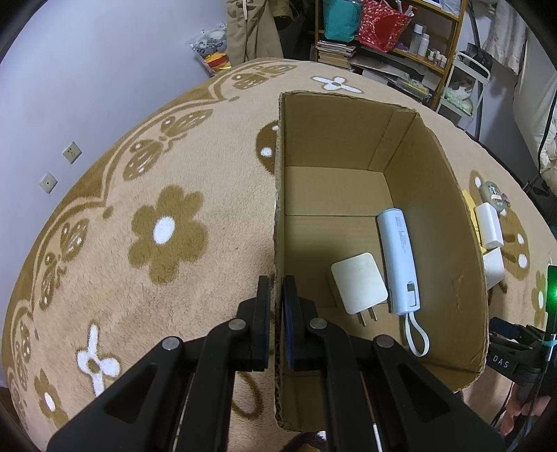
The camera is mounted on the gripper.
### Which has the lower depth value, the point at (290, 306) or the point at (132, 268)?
point at (290, 306)

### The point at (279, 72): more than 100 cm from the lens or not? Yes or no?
No

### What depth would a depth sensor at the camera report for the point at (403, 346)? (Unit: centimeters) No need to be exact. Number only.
16

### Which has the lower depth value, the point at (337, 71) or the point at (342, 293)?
point at (342, 293)

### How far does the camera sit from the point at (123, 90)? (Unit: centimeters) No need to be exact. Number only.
70

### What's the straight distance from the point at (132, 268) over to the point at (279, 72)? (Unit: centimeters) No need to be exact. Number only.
50

